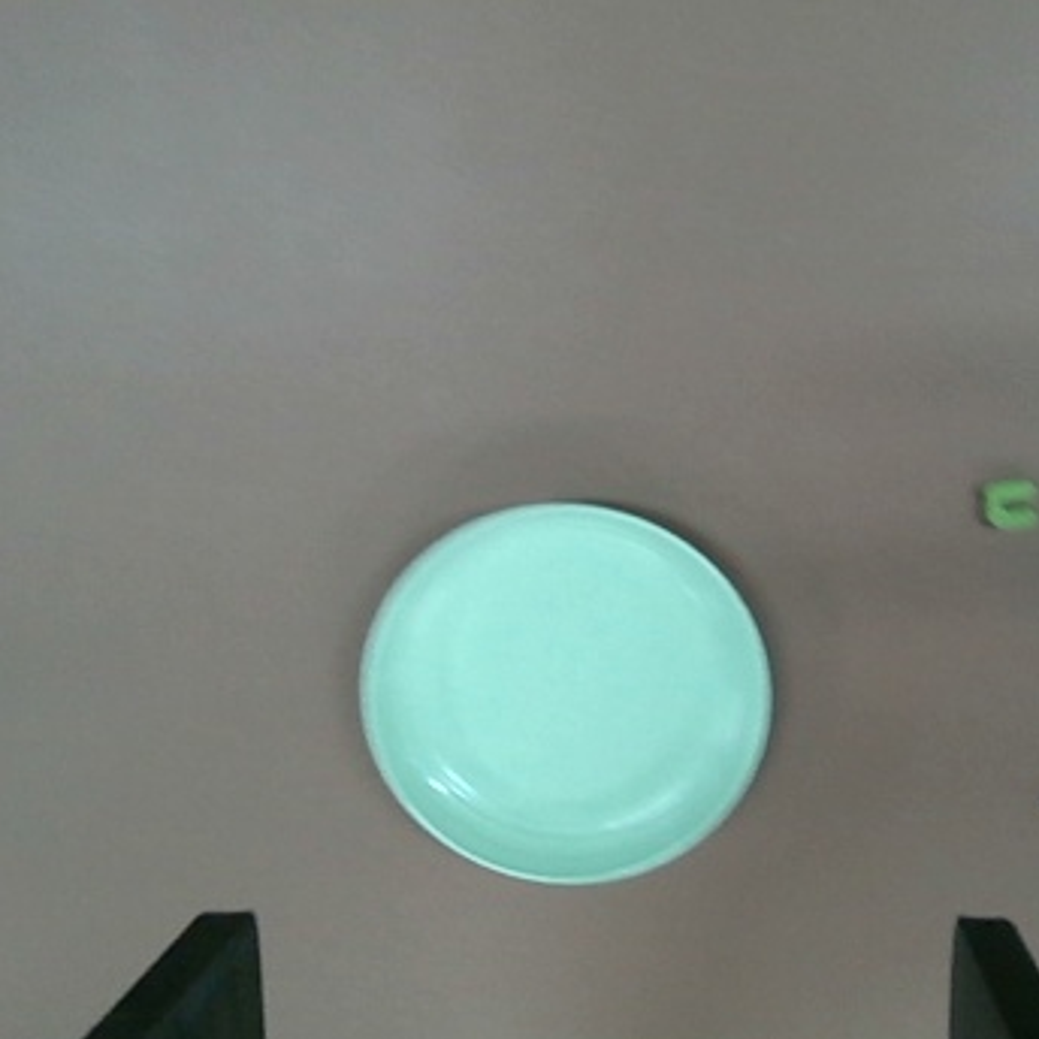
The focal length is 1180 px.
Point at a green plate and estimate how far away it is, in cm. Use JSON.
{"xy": [566, 672], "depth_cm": 60.0}
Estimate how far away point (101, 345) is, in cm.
55.9
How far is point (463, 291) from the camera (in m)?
0.559
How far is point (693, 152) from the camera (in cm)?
54.8
